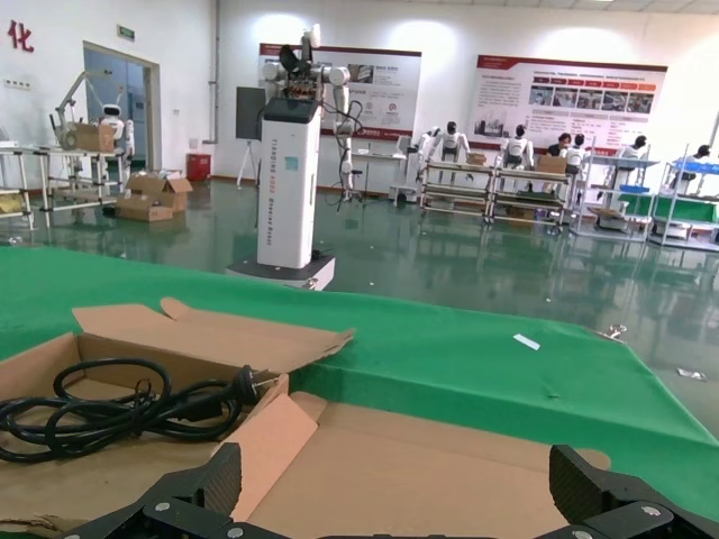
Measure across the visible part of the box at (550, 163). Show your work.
True size ≈ 34.7 cm
Edges: (538, 162), (566, 166)
Apparent size = √((566 - 538)² + (166 - 162)²) = 28 px
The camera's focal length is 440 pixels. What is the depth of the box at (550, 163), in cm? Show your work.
Depth = focal length × true size / apparent size = 440 × 34.7 / 28 = 545.3 cm
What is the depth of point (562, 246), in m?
4.975
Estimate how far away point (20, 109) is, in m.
4.489
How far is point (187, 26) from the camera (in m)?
6.193
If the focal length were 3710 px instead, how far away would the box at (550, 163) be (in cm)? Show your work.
Depth = focal length × true size / apparent size = 3710 × 34.7 / 28 = 4597.8 cm
